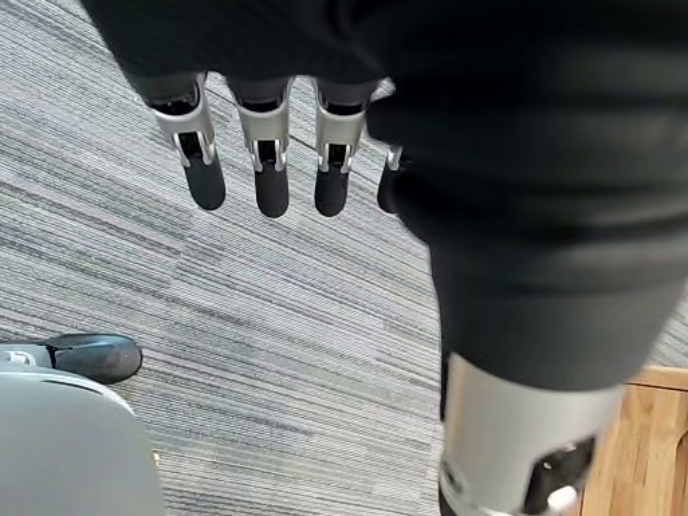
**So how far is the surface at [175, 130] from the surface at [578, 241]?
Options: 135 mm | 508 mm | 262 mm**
135 mm

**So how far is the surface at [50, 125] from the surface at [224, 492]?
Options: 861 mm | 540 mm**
540 mm

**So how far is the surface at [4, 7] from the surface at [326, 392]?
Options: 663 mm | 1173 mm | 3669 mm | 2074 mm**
663 mm

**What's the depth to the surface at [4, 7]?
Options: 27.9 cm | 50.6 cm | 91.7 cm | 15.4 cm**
50.6 cm

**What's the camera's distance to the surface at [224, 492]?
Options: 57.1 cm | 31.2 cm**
57.1 cm

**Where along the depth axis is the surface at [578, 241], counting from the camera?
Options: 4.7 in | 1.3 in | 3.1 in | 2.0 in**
2.0 in

